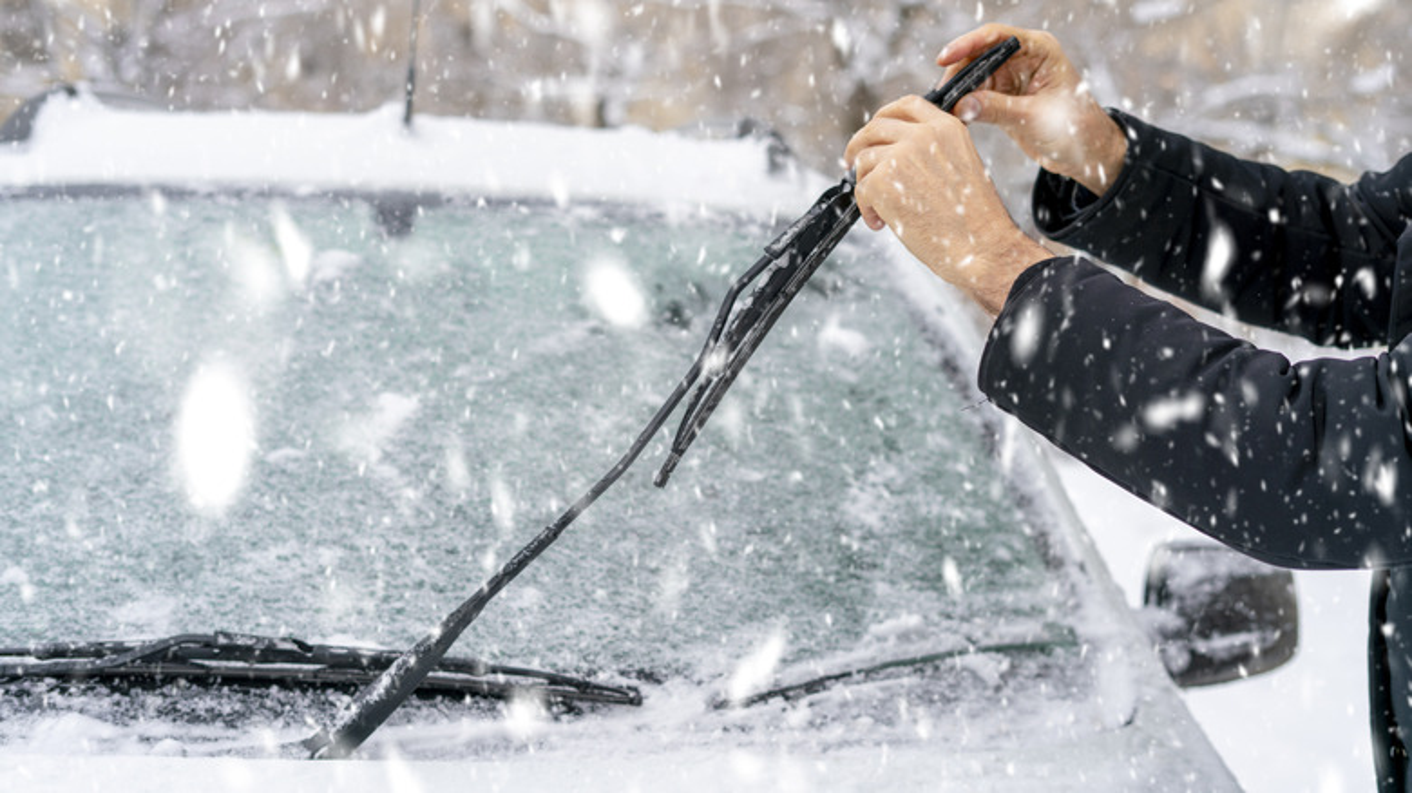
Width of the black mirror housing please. Approximately 20 cm.
